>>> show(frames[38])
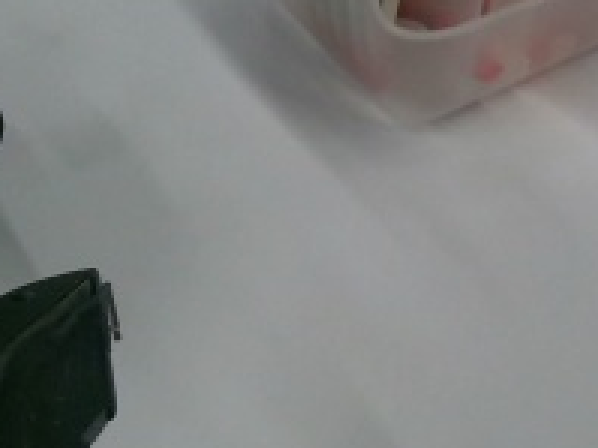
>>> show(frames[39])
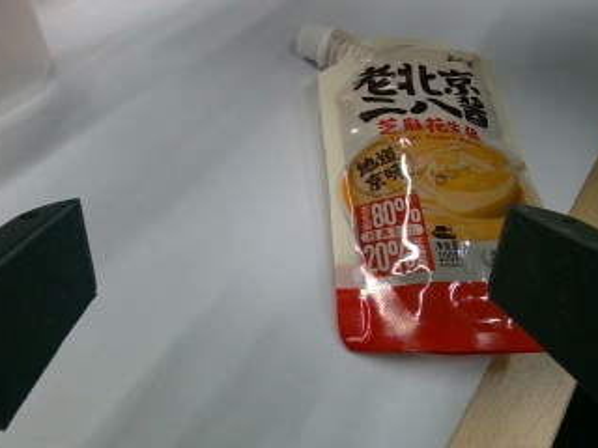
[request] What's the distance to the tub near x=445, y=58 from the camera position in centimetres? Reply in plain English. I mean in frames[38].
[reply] 22.7 cm or so.
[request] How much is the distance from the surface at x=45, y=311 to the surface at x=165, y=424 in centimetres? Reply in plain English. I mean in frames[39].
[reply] approx 6.6 cm
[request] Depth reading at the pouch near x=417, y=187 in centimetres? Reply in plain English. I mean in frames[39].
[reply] The depth is 15.3 cm.
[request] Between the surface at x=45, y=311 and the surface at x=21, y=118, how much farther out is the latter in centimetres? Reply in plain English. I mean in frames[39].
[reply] 10.4 cm farther.
